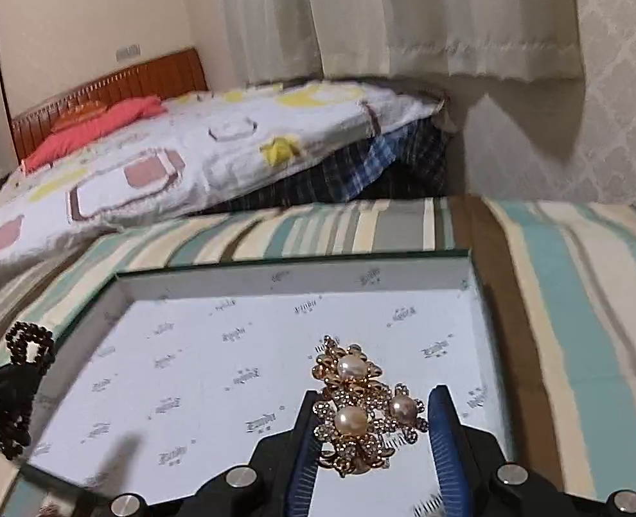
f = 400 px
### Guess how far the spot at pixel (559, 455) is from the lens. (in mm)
153 millimetres

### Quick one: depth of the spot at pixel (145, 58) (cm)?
231.9 centimetres

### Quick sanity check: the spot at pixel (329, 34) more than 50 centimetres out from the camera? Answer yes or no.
yes

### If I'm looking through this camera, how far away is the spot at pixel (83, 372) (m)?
0.285 metres

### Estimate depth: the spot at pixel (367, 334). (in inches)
10.4 inches

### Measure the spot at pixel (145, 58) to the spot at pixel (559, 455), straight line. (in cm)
297.0 centimetres

